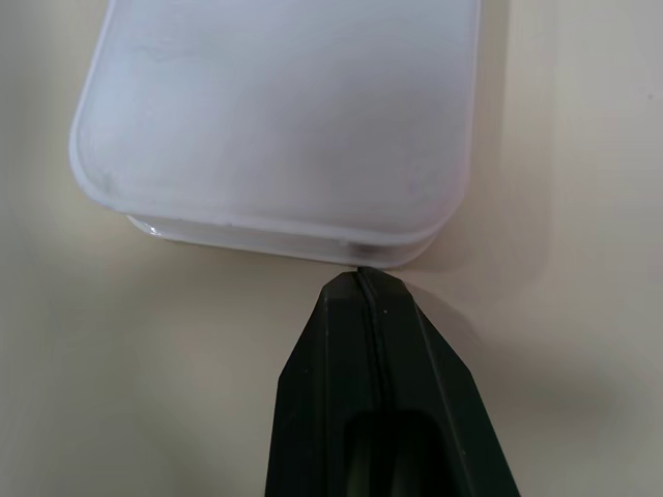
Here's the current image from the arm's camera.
The spot at pixel (105,125) has a depth from the camera of 8.6 centimeters.
The distance separating the spot at pixel (515,89) and the spot at pixel (401,176) is roughly 5.0 centimeters.
In this image, the depth of the spot at pixel (401,176) is roughly 8.0 centimeters.
The depth of the spot at pixel (394,320) is 6.8 centimeters.
